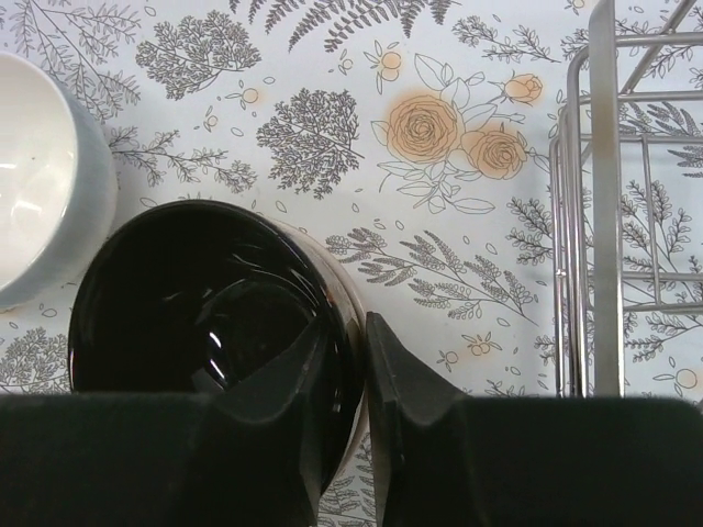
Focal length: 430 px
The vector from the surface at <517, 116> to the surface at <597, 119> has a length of 12.1 cm.
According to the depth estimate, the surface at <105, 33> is 25.8 cm from the camera.
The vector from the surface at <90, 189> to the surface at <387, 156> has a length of 14.1 cm.
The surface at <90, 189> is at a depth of 18.3 cm.
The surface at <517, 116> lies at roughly 22.5 cm from the camera.
